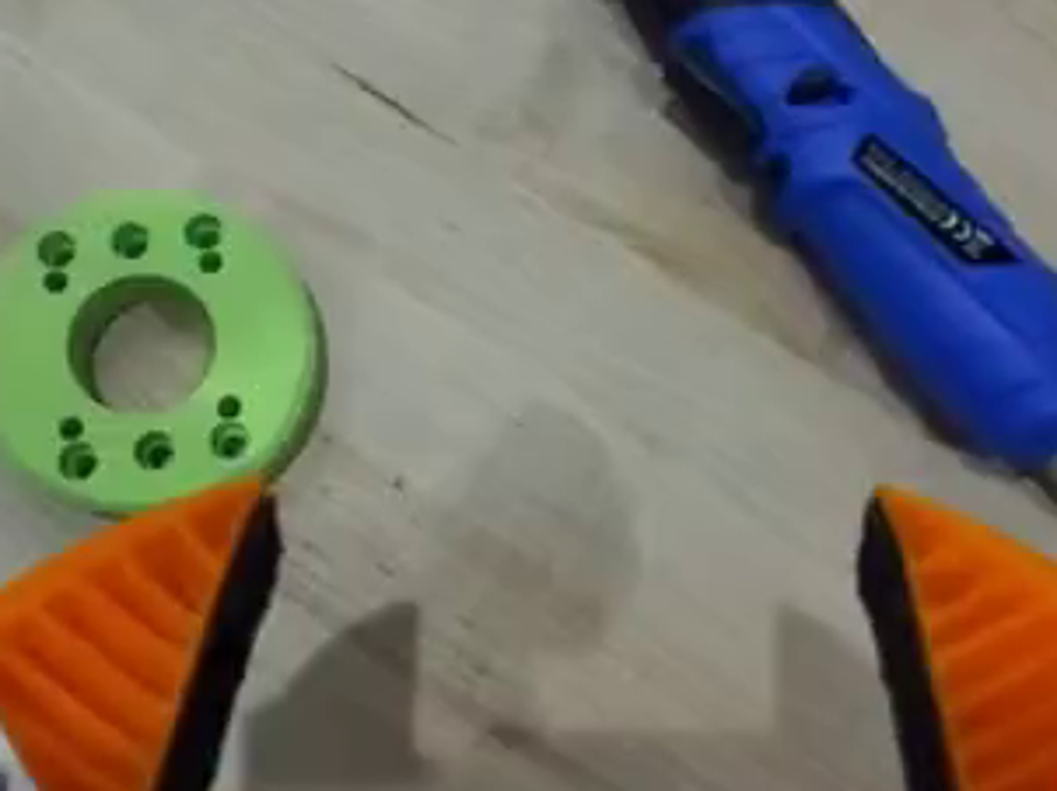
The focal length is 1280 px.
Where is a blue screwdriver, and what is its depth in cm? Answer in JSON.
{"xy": [845, 148], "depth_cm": 33.7}
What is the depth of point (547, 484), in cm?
35.4
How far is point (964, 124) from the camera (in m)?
0.386
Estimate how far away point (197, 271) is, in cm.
33.8
